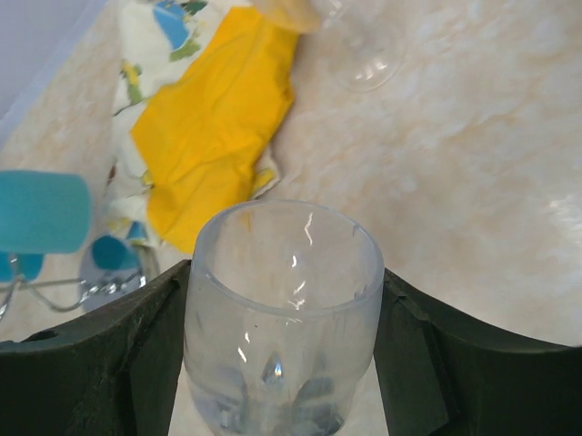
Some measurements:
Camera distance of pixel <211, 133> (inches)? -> About 14.2 inches.
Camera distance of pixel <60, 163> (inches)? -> About 22.2 inches.
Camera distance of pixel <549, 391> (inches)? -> About 2.0 inches.
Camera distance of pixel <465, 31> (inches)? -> About 10.9 inches.
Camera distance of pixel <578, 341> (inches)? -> About 9.3 inches.
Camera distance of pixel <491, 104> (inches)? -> About 10.4 inches.
